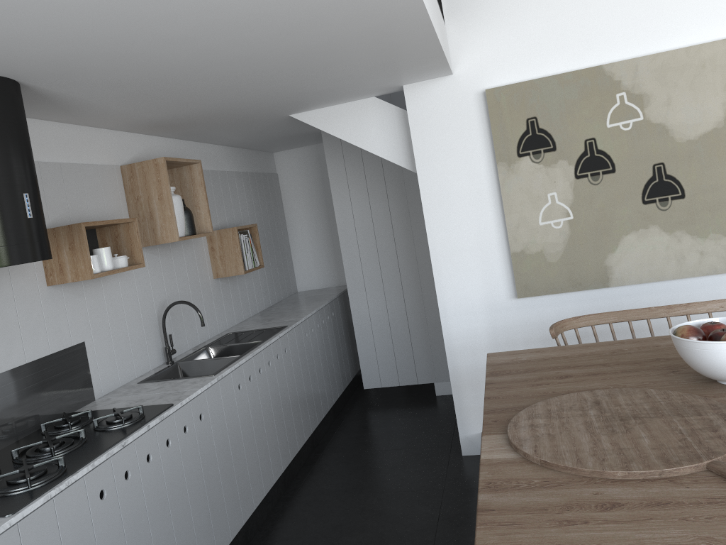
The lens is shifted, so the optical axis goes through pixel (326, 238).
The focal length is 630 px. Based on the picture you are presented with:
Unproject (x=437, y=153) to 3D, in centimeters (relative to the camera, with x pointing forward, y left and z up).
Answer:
(375, -66, 51)

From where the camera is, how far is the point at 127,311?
347 cm

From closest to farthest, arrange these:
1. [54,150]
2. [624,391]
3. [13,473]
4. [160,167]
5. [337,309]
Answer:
[624,391] < [13,473] < [54,150] < [160,167] < [337,309]

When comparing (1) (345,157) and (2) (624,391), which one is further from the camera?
(1) (345,157)

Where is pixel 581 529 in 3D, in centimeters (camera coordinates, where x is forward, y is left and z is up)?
(127, -52, -59)

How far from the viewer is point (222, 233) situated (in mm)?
4482

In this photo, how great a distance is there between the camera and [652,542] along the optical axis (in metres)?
1.19

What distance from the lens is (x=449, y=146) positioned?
373cm

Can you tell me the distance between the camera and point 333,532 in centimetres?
320

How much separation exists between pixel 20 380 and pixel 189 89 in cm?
149

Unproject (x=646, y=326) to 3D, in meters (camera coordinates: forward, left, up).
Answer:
(3.52, -1.80, -0.49)

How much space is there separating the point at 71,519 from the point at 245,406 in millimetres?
1424

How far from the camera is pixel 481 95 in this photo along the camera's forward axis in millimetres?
3655

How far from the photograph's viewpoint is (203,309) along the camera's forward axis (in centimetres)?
431

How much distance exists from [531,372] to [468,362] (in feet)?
4.79

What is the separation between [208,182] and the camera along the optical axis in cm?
468

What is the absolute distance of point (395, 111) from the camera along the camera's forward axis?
395 centimetres

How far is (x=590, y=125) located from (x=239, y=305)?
2.81 metres

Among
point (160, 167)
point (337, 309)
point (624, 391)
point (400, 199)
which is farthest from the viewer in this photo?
point (337, 309)

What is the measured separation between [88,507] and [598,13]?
3420 mm

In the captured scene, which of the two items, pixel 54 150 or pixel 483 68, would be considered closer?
pixel 54 150

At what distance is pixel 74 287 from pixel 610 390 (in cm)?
242

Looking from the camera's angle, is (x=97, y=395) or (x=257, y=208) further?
(x=257, y=208)
